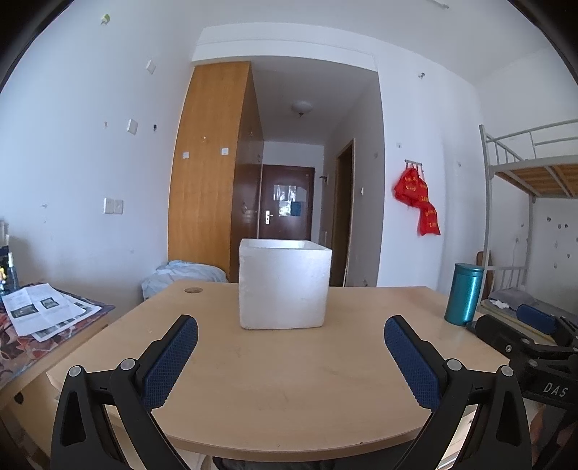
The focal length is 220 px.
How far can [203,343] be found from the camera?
13.38 inches

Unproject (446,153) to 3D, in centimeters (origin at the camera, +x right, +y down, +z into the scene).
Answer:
(157.5, -98.7, 168.1)

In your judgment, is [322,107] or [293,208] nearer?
[322,107]

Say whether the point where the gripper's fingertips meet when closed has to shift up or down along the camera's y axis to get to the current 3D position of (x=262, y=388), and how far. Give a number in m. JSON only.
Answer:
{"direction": "down", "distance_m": 0.140}

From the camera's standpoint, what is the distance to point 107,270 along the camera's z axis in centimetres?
94.5

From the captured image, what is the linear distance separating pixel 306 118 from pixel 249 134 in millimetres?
1215

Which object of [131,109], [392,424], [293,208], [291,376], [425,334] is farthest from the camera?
[293,208]

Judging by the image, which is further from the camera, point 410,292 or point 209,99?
point 209,99

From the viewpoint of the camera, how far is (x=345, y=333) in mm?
407

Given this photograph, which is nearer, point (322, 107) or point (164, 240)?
point (164, 240)

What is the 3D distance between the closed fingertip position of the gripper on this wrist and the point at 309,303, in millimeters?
285

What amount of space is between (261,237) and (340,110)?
2699 mm

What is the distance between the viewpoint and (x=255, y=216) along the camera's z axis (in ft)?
12.146

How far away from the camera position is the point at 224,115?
1629 millimetres

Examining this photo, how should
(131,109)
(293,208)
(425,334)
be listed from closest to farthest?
(425,334), (131,109), (293,208)

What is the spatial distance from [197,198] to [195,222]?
209mm

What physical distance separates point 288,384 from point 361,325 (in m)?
0.243

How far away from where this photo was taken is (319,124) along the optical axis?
10.138 ft

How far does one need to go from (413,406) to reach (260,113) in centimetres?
347.9

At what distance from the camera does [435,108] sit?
1605mm

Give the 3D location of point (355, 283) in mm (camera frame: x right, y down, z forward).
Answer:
(701, 340, 2311)

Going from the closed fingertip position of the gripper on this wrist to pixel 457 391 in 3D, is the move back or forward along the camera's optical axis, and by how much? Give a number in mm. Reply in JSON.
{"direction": "back", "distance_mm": 81}

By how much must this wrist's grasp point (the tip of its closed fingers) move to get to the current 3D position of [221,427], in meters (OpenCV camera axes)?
(-0.071, 0.148, 0.040)

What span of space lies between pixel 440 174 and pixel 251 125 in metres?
2.098

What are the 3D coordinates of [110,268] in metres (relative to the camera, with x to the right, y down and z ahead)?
(-1.047, 0.095, 0.976)

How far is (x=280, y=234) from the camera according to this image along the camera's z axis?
4.312 metres

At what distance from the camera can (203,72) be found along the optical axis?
153.0 centimetres
